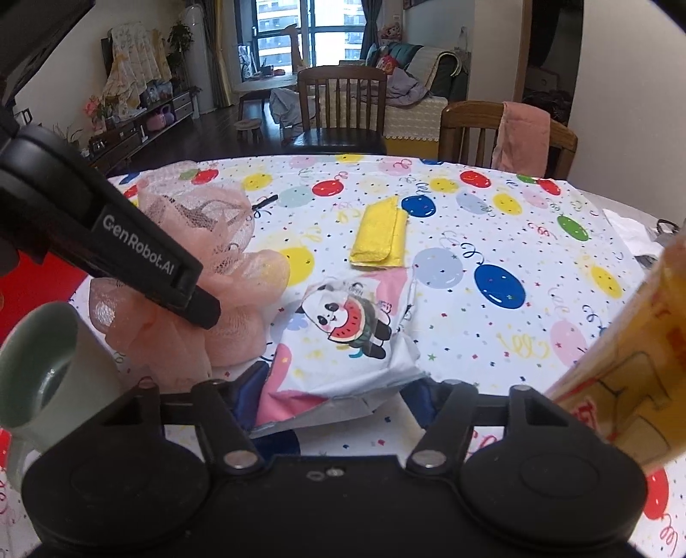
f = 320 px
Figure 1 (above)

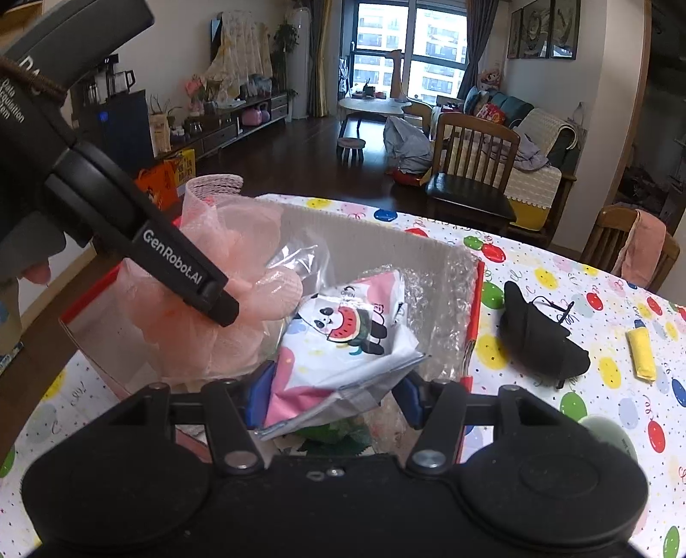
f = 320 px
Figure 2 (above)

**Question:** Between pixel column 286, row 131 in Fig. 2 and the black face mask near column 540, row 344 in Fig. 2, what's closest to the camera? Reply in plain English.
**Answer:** Looks like the black face mask near column 540, row 344 in Fig. 2.

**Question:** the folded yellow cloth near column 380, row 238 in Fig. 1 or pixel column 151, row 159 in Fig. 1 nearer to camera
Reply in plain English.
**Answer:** The folded yellow cloth near column 380, row 238 in Fig. 1, by the look of it.

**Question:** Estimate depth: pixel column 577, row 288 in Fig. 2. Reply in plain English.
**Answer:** Maybe 38.8 cm.

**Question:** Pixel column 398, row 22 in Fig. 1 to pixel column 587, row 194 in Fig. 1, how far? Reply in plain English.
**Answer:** ~418.1 cm

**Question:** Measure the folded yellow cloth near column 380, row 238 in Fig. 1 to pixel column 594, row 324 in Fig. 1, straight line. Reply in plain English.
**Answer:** Approximately 20.0 cm.

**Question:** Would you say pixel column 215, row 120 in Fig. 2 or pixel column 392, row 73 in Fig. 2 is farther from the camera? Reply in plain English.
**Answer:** That would be pixel column 392, row 73 in Fig. 2.

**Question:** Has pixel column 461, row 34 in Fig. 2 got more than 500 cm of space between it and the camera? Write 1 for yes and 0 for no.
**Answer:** 0

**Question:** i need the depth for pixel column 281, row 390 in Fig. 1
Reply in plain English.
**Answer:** 12.9 cm, roughly.

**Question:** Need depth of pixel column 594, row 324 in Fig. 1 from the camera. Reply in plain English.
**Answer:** Somewhere near 20.2 cm.

